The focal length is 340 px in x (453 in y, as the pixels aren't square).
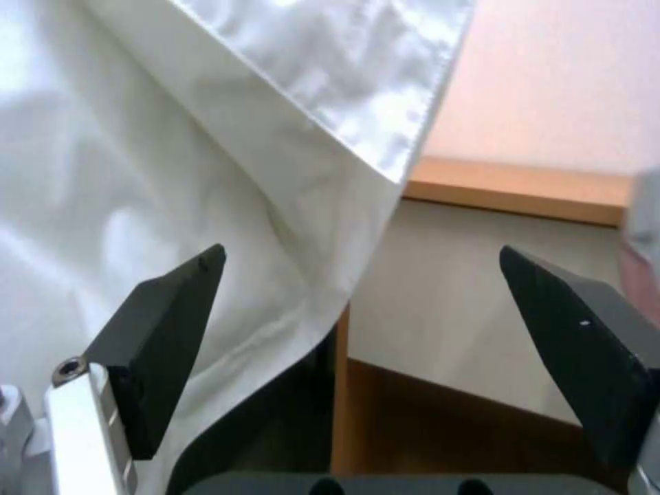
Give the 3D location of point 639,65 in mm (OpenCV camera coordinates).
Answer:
(463, -203, 501)

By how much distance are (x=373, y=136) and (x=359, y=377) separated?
1.144 feet

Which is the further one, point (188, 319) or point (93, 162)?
point (93, 162)

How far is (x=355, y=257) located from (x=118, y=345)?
0.17 meters

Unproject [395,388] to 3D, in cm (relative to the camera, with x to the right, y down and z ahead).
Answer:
(13.4, 22.0, 69.3)

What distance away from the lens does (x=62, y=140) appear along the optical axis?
0.12 metres

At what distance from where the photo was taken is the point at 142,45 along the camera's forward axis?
5.05 inches

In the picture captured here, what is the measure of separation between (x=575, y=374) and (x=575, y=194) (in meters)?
0.25

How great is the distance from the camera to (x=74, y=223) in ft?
0.41

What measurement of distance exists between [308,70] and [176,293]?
7.4cm

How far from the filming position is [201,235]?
17.5cm

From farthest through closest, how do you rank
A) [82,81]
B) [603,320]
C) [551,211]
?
[551,211] > [82,81] > [603,320]

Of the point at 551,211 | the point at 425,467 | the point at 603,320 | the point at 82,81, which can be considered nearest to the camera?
the point at 603,320

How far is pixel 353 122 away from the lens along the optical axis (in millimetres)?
136

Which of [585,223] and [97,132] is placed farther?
[585,223]

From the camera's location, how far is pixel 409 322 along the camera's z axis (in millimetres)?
356

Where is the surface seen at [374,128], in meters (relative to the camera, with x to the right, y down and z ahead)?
(0.018, -0.037, 0.139)

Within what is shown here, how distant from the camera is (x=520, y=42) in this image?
1.800 feet

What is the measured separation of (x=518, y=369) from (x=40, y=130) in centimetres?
37.2

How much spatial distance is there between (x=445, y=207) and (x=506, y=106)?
1.153ft

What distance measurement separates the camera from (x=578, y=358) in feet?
0.28

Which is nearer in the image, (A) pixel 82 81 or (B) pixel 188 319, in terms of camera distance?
(B) pixel 188 319

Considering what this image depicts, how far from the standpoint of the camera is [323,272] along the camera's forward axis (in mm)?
244
